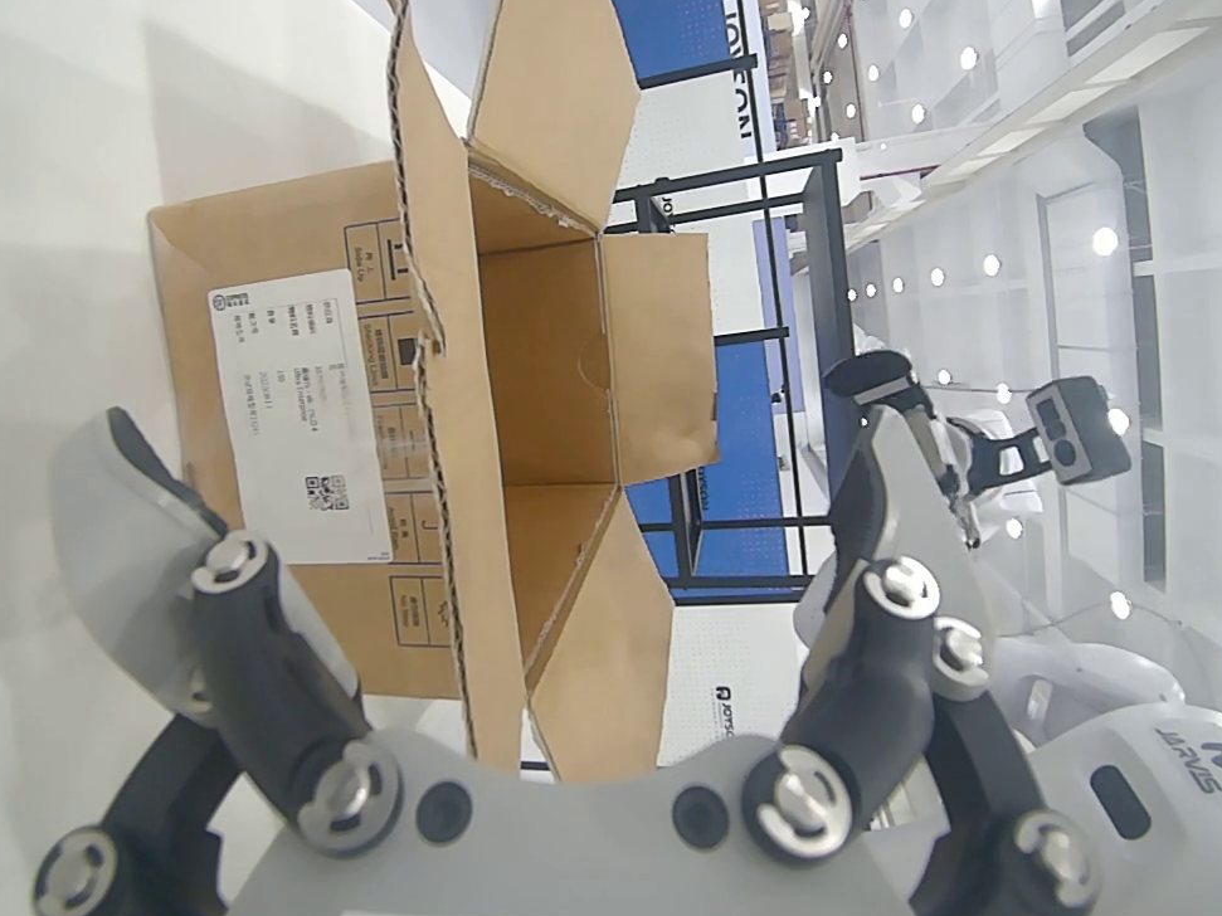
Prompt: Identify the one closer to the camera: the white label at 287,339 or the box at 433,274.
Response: The box.

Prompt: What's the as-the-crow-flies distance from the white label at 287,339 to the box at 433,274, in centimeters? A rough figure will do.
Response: 17 cm

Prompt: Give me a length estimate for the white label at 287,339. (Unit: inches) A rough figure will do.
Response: Roughly 5 in at its longest.

